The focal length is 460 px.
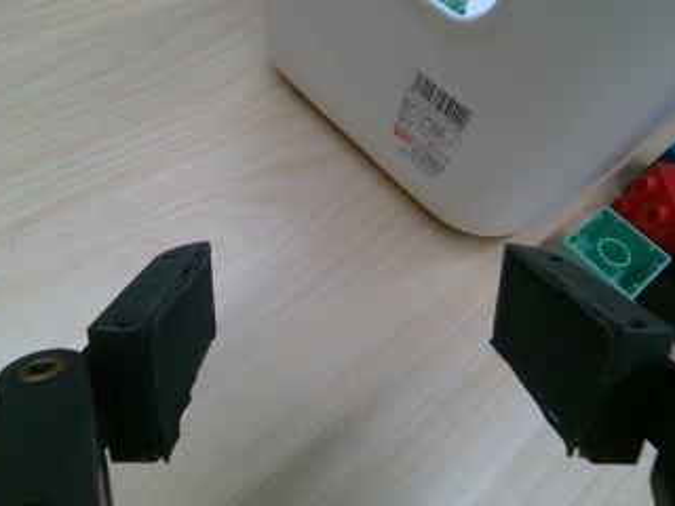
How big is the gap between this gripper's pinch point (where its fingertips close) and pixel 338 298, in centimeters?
6.5

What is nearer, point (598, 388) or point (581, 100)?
point (598, 388)

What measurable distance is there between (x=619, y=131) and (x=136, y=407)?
0.519 feet

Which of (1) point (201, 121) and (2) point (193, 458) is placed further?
(1) point (201, 121)

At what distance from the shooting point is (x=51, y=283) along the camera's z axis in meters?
0.164

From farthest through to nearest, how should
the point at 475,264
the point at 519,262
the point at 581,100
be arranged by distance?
the point at 475,264 → the point at 581,100 → the point at 519,262

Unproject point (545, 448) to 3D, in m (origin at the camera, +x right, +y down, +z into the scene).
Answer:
(0.071, 0.067, 0.160)

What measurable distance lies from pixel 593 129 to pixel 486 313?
7.7 cm

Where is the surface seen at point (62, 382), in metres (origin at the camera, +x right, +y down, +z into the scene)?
(-0.038, 0.018, 0.061)

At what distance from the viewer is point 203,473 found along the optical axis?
0.458ft

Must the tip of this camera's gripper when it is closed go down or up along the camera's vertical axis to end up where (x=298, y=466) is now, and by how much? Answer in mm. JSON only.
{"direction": "down", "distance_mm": 61}

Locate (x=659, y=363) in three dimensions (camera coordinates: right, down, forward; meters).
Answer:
(0.048, 0.016, 0.069)

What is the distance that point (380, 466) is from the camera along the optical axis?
148 millimetres

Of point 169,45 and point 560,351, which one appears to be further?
point 169,45

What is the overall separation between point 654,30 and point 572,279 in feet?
0.242

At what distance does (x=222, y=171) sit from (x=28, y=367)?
14.8 cm

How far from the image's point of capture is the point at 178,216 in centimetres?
18.7

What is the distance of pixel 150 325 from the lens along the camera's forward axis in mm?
67

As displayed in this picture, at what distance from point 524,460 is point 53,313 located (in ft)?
0.562

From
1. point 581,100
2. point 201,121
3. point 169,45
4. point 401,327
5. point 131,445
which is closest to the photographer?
point 131,445

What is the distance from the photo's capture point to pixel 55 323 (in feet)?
0.513

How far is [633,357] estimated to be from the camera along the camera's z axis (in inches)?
2.71

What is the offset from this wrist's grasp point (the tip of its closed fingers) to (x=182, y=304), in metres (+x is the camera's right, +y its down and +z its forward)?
(-0.032, 0.002, -0.033)

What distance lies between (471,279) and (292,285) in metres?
0.074

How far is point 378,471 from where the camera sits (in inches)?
5.81

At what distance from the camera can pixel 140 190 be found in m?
0.190

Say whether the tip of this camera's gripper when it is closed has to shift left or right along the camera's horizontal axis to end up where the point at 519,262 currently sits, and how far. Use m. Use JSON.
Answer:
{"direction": "right", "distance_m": 0.033}
